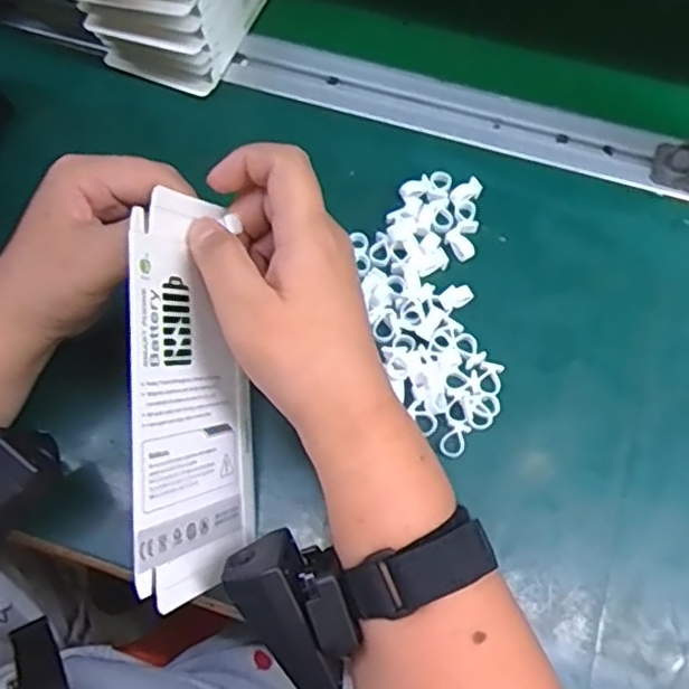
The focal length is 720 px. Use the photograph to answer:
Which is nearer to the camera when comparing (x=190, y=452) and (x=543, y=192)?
(x=190, y=452)

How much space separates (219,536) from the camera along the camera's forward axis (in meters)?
0.327

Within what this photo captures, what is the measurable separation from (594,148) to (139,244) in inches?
12.13

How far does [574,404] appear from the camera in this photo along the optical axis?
1.250 ft

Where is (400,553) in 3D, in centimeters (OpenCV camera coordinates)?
(2.2, 8.3, 28.5)

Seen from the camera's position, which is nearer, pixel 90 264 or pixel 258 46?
pixel 90 264

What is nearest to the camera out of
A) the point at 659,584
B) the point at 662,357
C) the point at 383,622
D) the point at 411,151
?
the point at 383,622

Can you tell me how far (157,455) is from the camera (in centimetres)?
28.7

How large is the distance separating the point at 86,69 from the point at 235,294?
0.849 feet

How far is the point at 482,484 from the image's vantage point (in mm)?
367

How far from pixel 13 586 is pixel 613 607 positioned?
1.566 ft

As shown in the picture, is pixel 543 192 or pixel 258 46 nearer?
pixel 543 192

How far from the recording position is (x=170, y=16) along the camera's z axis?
1.291 feet

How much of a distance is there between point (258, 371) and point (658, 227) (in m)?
0.272

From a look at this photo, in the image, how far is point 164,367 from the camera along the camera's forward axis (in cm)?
29.3

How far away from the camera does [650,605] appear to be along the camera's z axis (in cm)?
34.7

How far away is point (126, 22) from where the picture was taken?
0.402 meters

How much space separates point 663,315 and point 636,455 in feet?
0.273

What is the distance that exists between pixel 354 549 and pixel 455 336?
145 mm

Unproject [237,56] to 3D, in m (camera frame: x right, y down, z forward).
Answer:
(-0.070, -0.189, 0.469)

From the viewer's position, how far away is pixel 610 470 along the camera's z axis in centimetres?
36.8

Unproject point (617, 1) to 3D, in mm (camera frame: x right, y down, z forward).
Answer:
(264, -331, 689)

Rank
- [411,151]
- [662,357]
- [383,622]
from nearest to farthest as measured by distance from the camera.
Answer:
[383,622] → [662,357] → [411,151]
